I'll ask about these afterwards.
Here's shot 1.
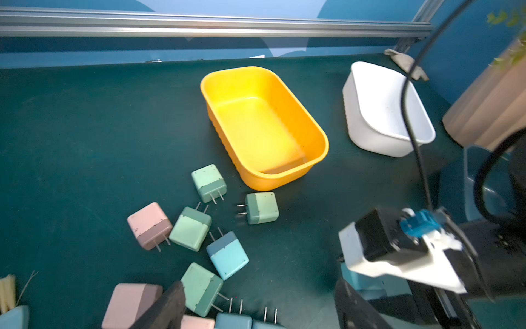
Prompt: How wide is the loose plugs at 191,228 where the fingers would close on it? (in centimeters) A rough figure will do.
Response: Maybe 4 cm.

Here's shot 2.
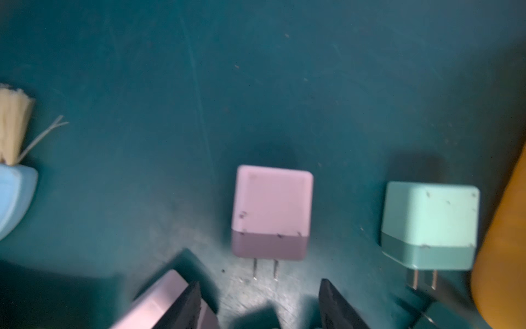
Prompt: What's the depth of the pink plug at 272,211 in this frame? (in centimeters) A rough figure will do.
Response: I'd estimate 10 cm.

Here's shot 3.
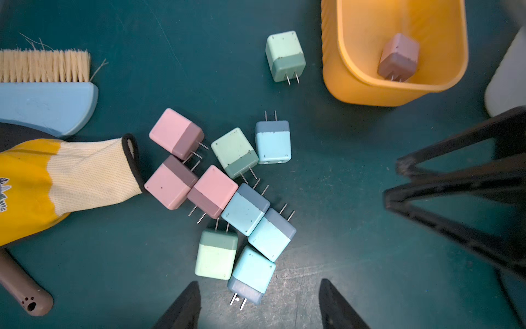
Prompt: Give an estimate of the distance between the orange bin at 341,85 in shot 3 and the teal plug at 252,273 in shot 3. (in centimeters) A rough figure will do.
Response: Somewhere around 23 cm.

